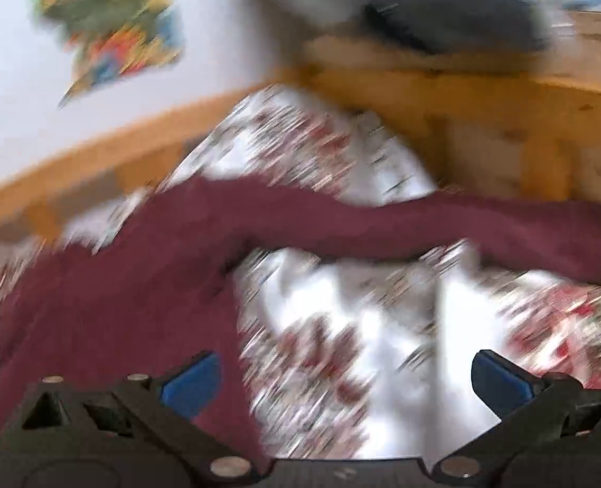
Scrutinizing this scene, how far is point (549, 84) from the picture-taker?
0.867 feet

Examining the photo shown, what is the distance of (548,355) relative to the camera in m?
0.159

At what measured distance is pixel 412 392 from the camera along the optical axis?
9.07 inches

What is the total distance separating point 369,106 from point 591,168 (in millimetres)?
325

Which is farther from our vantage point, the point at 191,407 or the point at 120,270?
the point at 120,270

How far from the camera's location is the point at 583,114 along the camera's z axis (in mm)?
249

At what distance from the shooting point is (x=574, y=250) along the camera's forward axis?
0.270m

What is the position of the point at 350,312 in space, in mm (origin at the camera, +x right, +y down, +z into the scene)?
(40, 55, 310)

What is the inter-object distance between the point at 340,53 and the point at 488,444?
0.628m

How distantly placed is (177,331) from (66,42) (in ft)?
1.790

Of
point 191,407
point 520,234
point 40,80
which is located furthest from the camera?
point 40,80

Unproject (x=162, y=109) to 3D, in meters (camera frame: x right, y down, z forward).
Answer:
(-0.252, -0.241, 0.647)

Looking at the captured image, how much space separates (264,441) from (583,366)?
0.702 feet

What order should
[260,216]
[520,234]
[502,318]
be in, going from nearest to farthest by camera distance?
1. [502,318]
2. [520,234]
3. [260,216]

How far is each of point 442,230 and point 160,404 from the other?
304 millimetres

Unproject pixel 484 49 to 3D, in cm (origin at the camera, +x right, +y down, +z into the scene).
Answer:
(15.1, -16.9, 27.7)

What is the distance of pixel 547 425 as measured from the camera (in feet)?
0.192

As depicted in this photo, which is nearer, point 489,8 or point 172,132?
point 489,8

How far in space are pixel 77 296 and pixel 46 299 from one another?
0.245 ft

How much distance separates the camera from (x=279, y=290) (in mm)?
366

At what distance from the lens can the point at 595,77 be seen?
0.709 feet

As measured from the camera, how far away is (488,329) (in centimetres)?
18.0

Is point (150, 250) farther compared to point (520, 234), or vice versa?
point (150, 250)
